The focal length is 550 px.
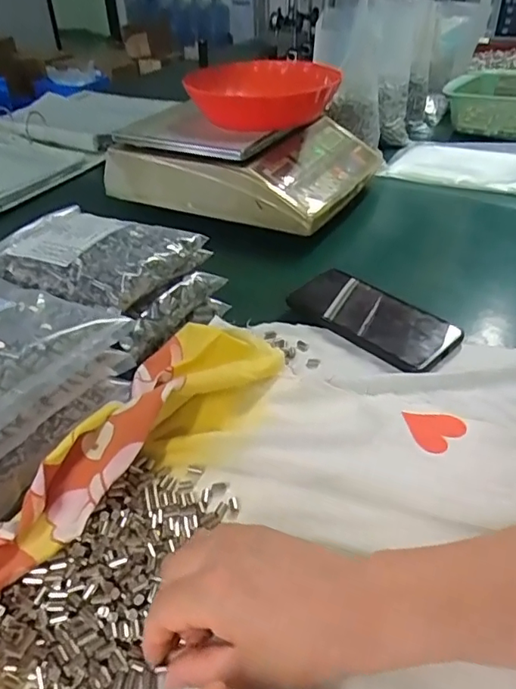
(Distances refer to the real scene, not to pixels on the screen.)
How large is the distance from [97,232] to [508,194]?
58.7 cm

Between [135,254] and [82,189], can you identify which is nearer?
[135,254]

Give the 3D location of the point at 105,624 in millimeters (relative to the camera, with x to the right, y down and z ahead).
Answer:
(-84, 155, 303)

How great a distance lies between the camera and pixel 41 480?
343mm

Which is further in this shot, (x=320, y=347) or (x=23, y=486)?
(x=320, y=347)

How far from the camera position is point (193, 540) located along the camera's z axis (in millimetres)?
301

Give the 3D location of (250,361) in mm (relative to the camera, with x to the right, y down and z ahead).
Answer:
(-7, 14, 465)

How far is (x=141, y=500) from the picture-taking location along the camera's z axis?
1.237 ft

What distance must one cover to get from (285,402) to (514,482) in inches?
6.91

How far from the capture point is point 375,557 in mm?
278

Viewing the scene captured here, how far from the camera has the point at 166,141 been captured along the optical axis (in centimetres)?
68.5

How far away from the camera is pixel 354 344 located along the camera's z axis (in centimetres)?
50.9

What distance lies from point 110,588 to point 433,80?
1084 mm

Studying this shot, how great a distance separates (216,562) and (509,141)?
89.0cm

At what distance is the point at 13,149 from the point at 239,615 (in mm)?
956

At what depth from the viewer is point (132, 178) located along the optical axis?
2.457ft

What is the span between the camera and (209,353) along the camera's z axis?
0.45m

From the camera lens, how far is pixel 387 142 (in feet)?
3.12

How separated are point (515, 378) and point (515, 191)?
0.43m

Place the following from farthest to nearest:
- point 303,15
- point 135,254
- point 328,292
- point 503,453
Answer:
point 303,15 > point 328,292 > point 135,254 > point 503,453

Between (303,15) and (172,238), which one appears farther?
(303,15)

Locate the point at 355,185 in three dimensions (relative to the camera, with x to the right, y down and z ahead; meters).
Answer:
(0.134, -0.217, 0.749)

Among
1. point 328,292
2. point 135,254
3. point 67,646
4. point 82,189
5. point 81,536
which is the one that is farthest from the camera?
point 82,189
